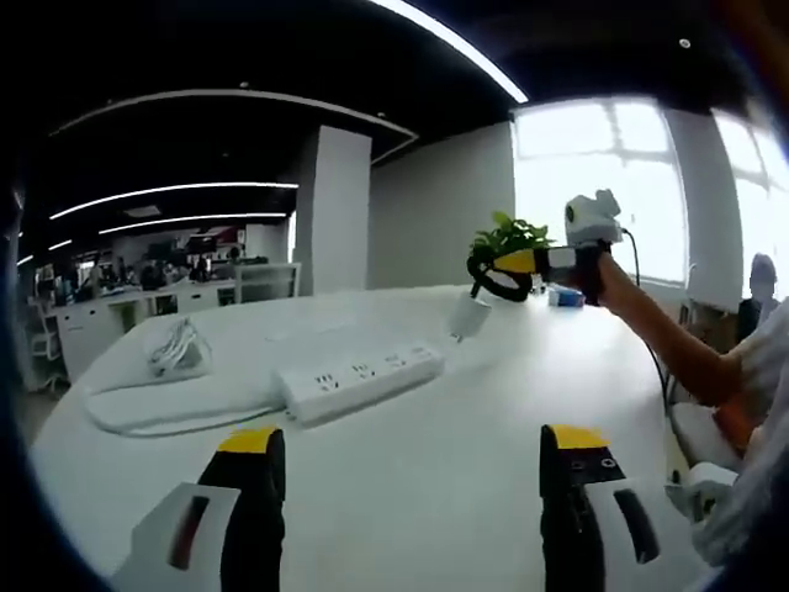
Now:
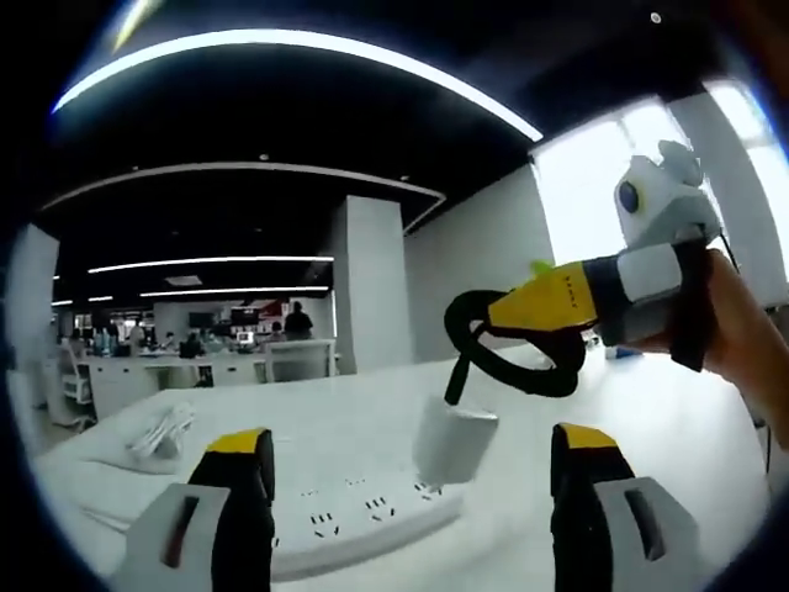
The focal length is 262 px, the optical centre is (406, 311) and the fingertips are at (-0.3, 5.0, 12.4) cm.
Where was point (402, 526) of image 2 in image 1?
[389, 379]
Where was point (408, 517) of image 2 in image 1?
[392, 374]
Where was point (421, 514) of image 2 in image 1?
[401, 372]
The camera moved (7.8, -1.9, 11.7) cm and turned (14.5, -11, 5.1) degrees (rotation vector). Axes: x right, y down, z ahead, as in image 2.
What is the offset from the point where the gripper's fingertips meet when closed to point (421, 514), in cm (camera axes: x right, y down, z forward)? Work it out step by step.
Same point in image 1: (401, 372)
Lens distortion: too large to triangulate
Depth by eye ≈ 15.7 cm
Right of the camera ≈ 1.1 cm
Down from the camera ≈ 15.6 cm
From the fingertips = (right, down, depth) − fingertips = (1.1, 15.6, 15.7) − (-0.3, 5.0, 12.4) = (1.4, 10.6, 3.3) cm
If I closed now, would that point be between the fingertips? no
